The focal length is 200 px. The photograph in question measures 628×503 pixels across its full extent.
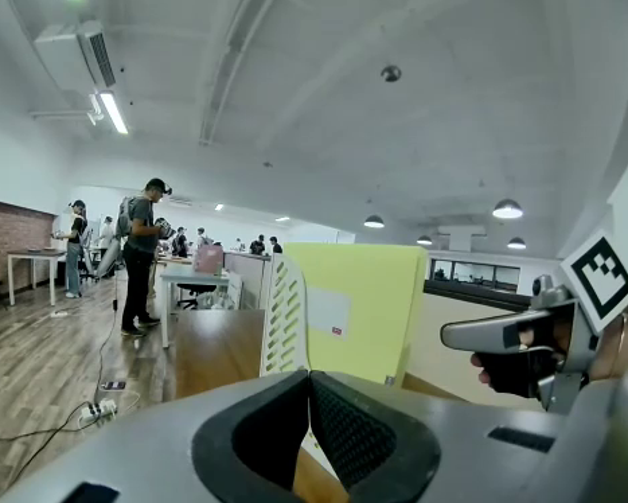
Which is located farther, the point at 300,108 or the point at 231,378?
the point at 300,108

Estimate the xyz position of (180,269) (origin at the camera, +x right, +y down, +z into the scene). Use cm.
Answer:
(-152.1, 18.1, 205.1)

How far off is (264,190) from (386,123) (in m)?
3.016

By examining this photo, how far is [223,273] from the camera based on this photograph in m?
2.136

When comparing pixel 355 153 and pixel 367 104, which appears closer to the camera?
pixel 367 104

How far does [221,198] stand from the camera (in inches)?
176.55

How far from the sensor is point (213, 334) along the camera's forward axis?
65.2 centimetres

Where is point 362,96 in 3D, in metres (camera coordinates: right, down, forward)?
(0.752, -2.389, 2.741)

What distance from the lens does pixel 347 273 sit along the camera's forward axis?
252mm

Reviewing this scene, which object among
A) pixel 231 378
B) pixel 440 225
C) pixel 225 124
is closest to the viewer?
pixel 231 378

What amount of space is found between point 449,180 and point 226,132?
5.173 meters

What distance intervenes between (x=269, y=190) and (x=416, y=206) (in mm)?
4164

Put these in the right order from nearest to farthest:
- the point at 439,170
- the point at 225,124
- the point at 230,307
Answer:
the point at 230,307
the point at 225,124
the point at 439,170

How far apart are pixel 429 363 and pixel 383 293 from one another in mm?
461

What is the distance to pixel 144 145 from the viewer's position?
3452mm

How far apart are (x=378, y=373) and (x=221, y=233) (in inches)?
204.92

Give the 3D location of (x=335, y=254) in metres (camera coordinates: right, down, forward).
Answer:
(0.029, 0.004, 0.269)

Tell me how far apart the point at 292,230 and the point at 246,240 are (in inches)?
50.37

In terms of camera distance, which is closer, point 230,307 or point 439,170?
point 230,307

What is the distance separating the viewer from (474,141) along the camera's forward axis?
120.37 inches

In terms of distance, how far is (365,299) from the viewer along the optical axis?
0.231m

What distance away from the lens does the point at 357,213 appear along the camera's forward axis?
5809 mm

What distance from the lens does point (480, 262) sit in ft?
16.746
